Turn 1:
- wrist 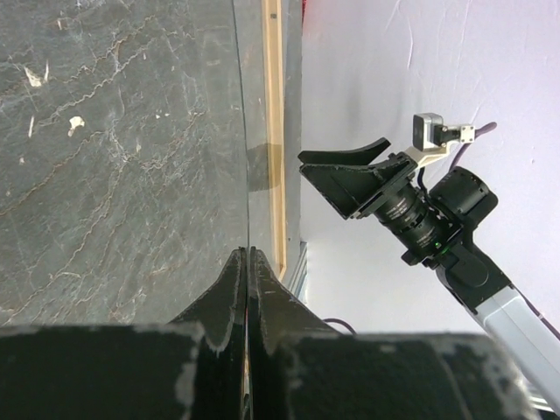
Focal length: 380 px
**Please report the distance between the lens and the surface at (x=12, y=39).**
12.3 centimetres

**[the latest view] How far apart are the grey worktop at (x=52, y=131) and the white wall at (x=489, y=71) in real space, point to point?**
63.5 centimetres

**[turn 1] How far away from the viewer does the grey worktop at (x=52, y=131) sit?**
14.2 centimetres

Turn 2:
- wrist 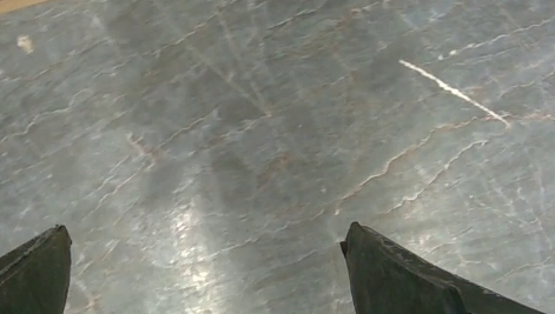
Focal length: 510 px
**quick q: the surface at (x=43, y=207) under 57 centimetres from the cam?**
Yep

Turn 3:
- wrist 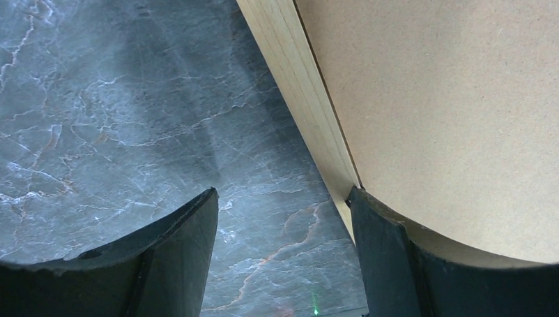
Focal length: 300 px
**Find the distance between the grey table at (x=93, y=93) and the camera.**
12.1 centimetres

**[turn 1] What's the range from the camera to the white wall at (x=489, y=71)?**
59.6 centimetres

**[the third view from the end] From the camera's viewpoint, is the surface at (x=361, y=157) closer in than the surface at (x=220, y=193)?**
Nope

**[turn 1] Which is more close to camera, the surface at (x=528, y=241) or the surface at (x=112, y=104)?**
The surface at (x=112, y=104)

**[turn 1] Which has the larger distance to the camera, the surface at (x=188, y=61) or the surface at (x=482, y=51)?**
The surface at (x=482, y=51)

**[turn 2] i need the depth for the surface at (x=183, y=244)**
28.0 centimetres

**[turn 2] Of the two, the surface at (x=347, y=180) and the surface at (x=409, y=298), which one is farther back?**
The surface at (x=347, y=180)

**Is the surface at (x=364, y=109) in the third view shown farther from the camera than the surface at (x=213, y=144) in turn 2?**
Nope

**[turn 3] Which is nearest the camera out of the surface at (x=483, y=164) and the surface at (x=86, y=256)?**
The surface at (x=86, y=256)

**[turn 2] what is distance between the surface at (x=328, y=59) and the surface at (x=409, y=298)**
19.0 centimetres

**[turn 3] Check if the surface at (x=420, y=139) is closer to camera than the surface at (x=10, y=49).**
Nope

